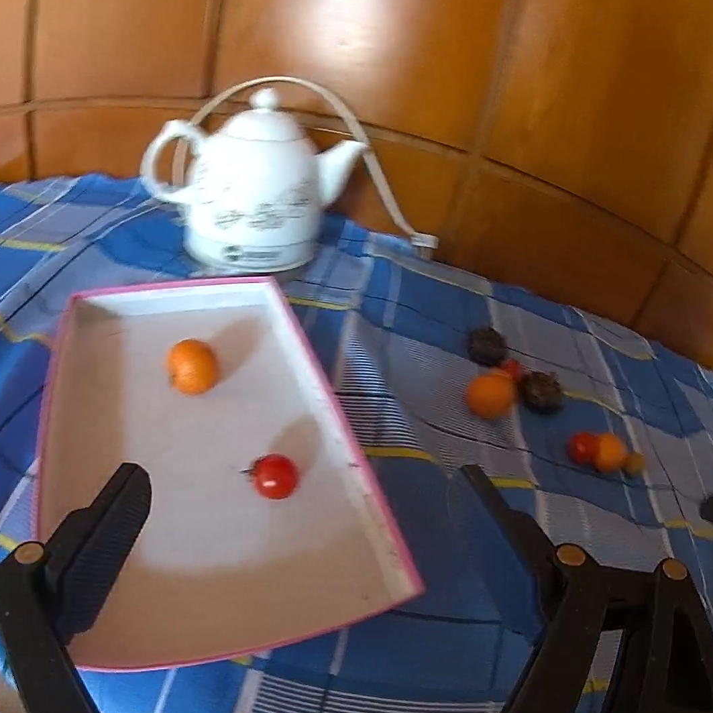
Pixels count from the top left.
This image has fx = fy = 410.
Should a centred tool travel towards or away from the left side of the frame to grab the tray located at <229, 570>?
towards
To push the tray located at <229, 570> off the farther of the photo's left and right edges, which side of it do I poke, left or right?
left
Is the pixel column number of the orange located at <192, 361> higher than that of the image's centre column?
no
